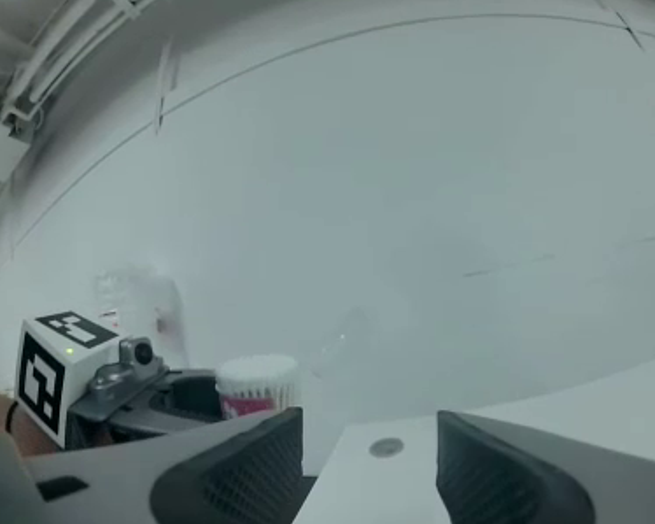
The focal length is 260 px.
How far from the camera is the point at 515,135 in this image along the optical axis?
0.715 metres

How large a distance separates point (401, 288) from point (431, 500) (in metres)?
0.584

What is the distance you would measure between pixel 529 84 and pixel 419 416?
1.258 meters

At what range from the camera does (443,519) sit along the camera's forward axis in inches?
8.76

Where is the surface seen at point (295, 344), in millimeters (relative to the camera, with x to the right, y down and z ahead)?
(-114, 275, 872)

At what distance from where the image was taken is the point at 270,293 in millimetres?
916

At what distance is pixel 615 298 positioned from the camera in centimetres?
55.4

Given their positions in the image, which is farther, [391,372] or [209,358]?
[209,358]

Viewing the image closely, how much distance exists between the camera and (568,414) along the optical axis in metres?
0.323

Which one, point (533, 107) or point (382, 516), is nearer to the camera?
point (382, 516)

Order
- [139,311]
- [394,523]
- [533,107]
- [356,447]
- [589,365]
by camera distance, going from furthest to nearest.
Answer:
1. [139,311]
2. [533,107]
3. [589,365]
4. [356,447]
5. [394,523]

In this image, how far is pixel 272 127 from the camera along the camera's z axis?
0.990 m

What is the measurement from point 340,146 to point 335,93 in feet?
0.782

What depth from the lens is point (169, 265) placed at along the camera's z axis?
1078 mm

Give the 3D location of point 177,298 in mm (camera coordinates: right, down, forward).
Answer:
(-622, 144, 1047)

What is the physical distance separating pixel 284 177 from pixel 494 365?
37.34 inches

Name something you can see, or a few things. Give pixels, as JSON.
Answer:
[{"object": "container", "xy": [256, 388]}]

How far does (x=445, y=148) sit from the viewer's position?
2.571 ft
